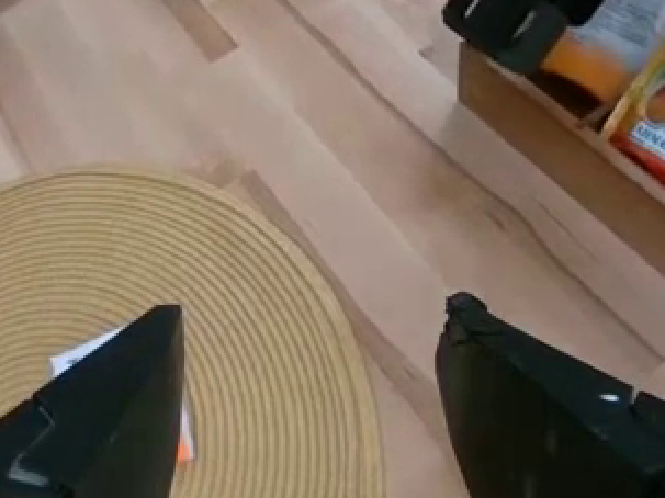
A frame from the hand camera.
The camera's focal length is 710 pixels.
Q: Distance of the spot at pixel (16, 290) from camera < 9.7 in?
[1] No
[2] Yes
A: 1
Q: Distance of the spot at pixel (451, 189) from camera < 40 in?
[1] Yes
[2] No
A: 1
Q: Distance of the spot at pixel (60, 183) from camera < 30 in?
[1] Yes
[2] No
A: 1
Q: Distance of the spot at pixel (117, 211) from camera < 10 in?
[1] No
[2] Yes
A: 1
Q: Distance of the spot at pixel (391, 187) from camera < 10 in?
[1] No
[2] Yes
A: 1
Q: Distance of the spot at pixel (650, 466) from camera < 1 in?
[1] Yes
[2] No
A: 2
